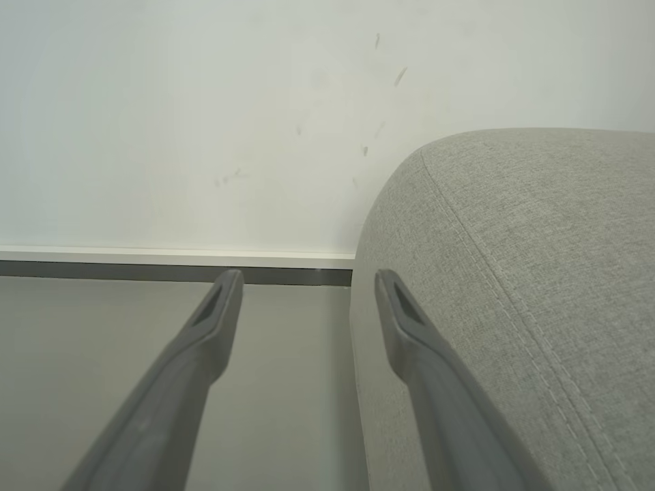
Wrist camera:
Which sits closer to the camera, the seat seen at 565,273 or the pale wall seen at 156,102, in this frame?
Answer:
seat
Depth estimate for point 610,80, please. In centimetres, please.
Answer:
40.2
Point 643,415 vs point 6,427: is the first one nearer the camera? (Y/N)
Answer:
Y
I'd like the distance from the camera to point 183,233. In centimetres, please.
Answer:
51.5
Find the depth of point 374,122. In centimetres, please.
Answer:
42.9
